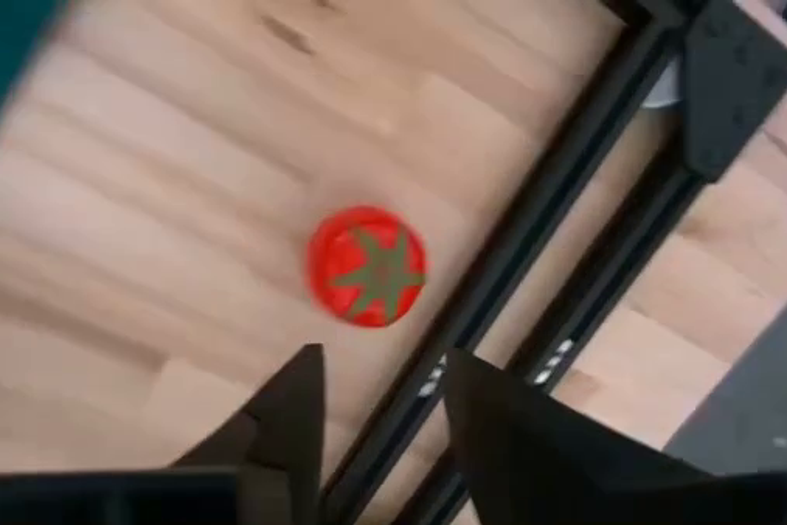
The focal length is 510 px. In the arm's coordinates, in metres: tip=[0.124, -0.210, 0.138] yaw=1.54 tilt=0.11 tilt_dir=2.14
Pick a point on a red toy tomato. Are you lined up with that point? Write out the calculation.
Red toy tomato: at (364, 253)
Spot straight below the gripper: (333, 252)
Error right in the picture ≈ 0.013 m
Error up in the picture ≈ -0.001 m
Picture right, in the arm's axes = (cos(yaw), sin(yaw)) = (cos(1.54), sin(1.54)) = (0.031, 1.000)
Picture up, in the arm's axes = (-sin(yaw), cos(yaw)) = (-1.000, 0.031)
Move = error right * picture right + error up * picture up = 0.013 * (0.031, 1.000) + (-0.001) * (-1.000, 0.031) = (0.001, 0.013) m
Target = tip + move = (0.124, -0.210) + (0.001, 0.013) = (0.125, -0.197) m
Distance to move = sqrt(0.001^2 + 0.013^2) = 0.013 m
Lined up (within 0.02 m)? 0.013 < 0.02, so yes
